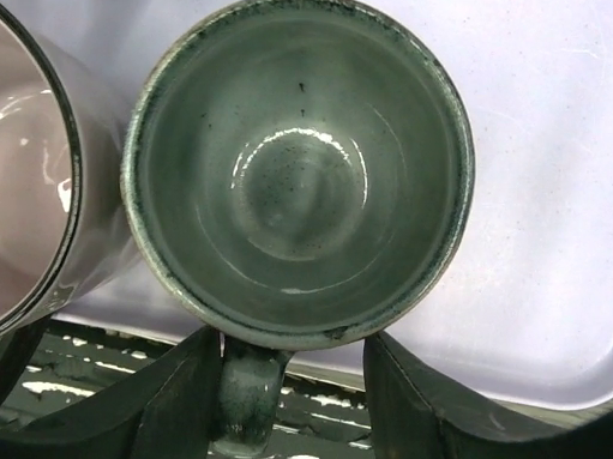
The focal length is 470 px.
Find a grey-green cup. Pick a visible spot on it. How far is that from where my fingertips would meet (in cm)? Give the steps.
Where the fingertips would meet: pixel (291, 338), depth ≈ 14.9 cm
Grey-green cup: pixel (300, 169), depth ≈ 13.3 cm
Forward = object depth − fingertip depth = 13.3 − 14.9 = -1.6 cm
Right of the fingertips ≈ 0.3 cm
Down from the fingertips ≈ -5.0 cm
Straight-line distance = √(forward² + right² + down²) = √((-1.6)² + 0.3² + (-5.0)²) = 5.3 cm
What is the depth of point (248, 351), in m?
0.13
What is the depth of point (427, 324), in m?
0.20
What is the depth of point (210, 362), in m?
0.13
